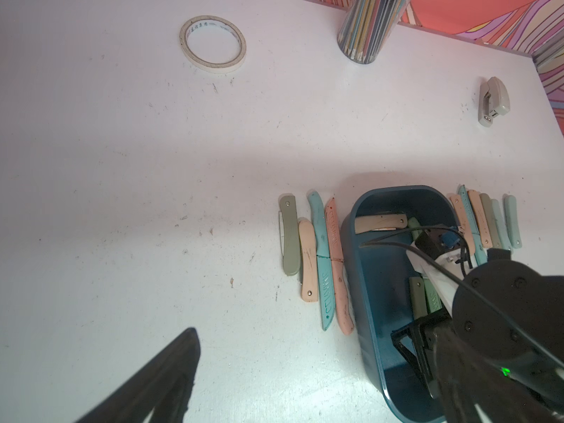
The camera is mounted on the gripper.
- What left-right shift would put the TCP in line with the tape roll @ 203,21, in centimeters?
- Left by 16.5 cm
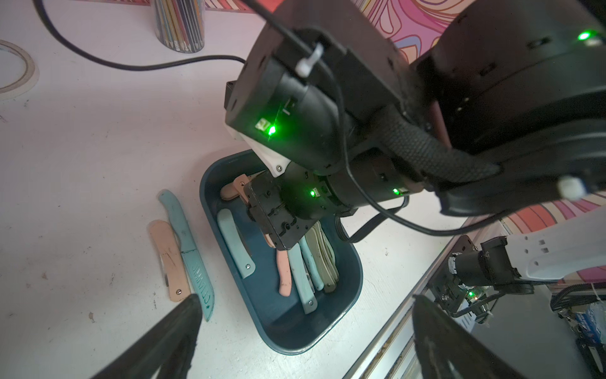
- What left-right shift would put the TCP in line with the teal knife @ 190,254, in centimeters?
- Left by 14.4 cm
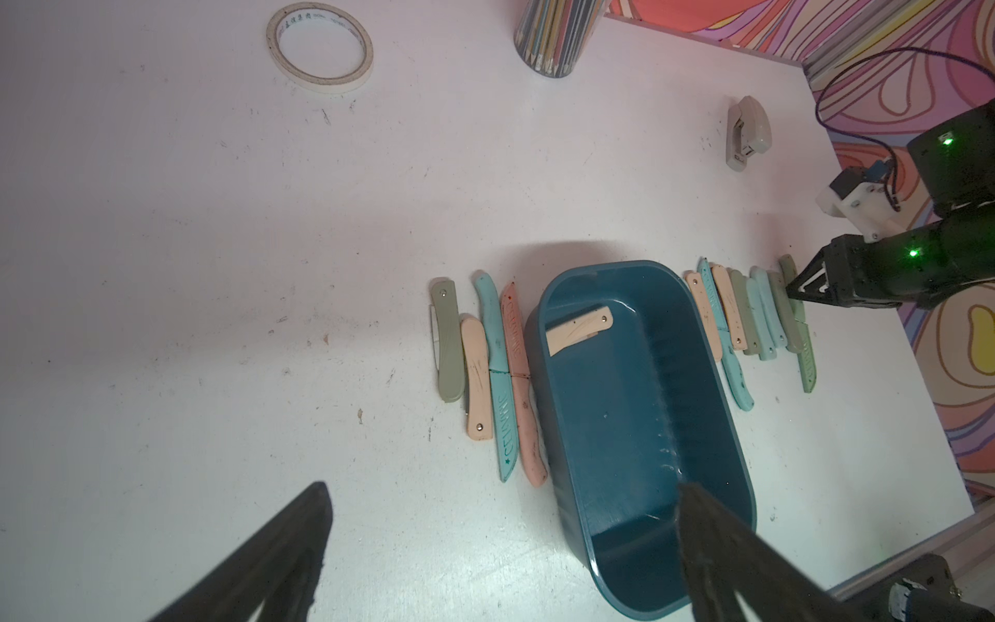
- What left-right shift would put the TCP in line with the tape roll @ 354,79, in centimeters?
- Left by 13.7 cm
